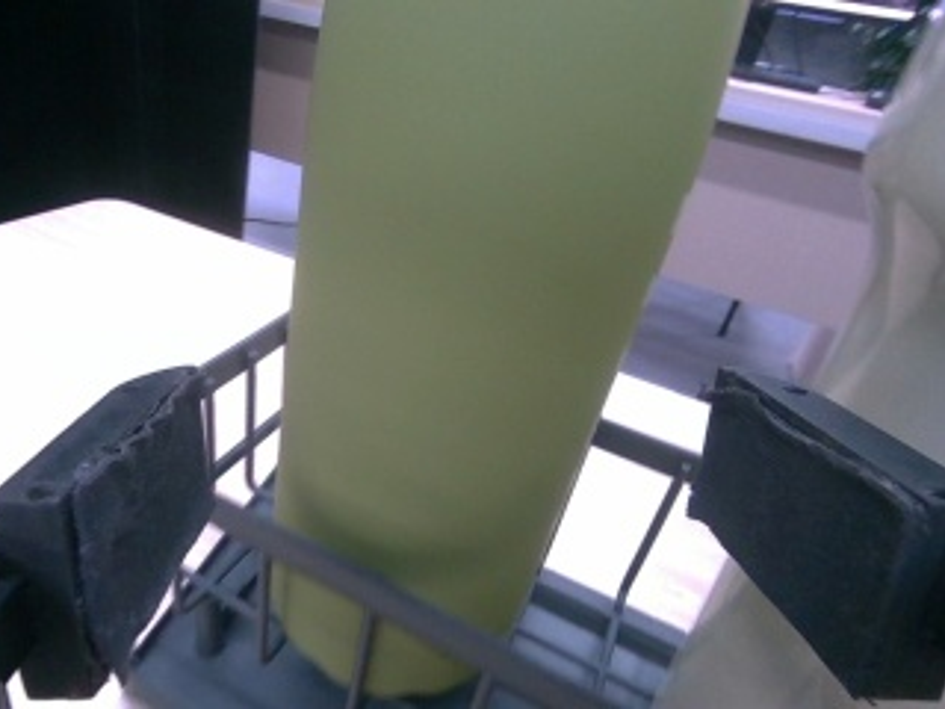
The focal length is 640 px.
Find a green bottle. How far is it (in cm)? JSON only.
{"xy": [494, 296], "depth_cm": 10.0}
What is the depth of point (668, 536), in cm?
29.9
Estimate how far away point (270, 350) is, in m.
0.202
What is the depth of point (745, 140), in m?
1.289
